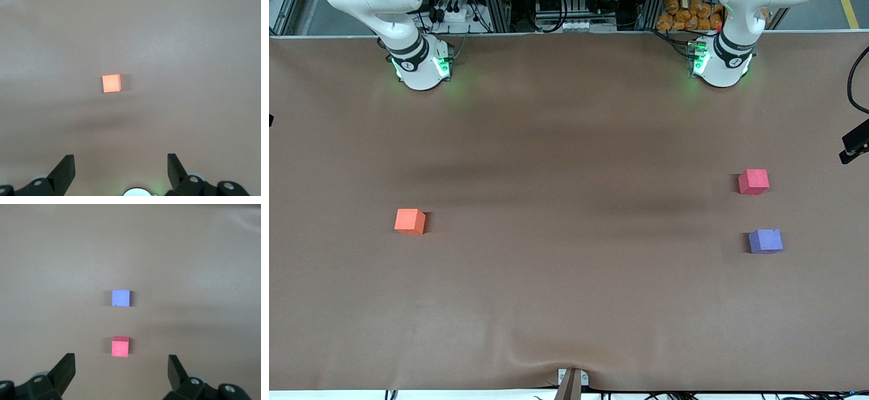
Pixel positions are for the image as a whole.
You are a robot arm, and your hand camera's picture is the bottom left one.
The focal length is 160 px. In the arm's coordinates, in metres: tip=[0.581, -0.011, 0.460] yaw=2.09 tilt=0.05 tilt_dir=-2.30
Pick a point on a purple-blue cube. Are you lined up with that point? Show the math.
Purple-blue cube: pixel (121, 298)
Going straight down, the gripper lands at: (131, 314)
Gap right in the image ≈ -0.033 m
Gap up in the image ≈ 0.066 m
Image right, in the arm's axes = (cos(yaw), sin(yaw)) = (cos(2.09), sin(2.09)) = (-0.496, 0.868)
Image up, in the arm's axes = (-sin(yaw), cos(yaw)) = (-0.868, -0.496)
Move = gap right × image right + gap up × image up = -0.033 × (-0.496, 0.868) + 0.066 × (-0.868, -0.496) = (-0.041, -0.061) m
Target = tip + move = (0.581, -0.011) + (-0.041, -0.061) = (0.540, -0.072) m
Distance to move = √((-0.041)² + (-0.061)²) = 0.073 m
Lined up (within 0.02 m)? 0.073 ≥ 0.02, so no
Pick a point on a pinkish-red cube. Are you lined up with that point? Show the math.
Pinkish-red cube: pixel (120, 347)
Going straight down, the gripper lands at: (131, 314)
Gap right in the image ≈ -0.040 m
Gap up in the image ≈ -0.115 m
Image right, in the arm's axes = (cos(yaw), sin(yaw)) = (cos(2.09), sin(2.09)) = (-0.496, 0.868)
Image up, in the arm's axes = (-sin(yaw), cos(yaw)) = (-0.868, -0.496)
Move = gap right × image right + gap up × image up = -0.040 × (-0.496, 0.868) + (-0.115) × (-0.868, -0.496) = (0.120, 0.022) m
Target = tip + move = (0.581, -0.011) + (0.120, 0.022) = (0.701, 0.011) m
Distance to move = √(0.120² + 0.022²) = 0.122 m
Lined up (within 0.02 m)? 0.122 ≥ 0.02, so no
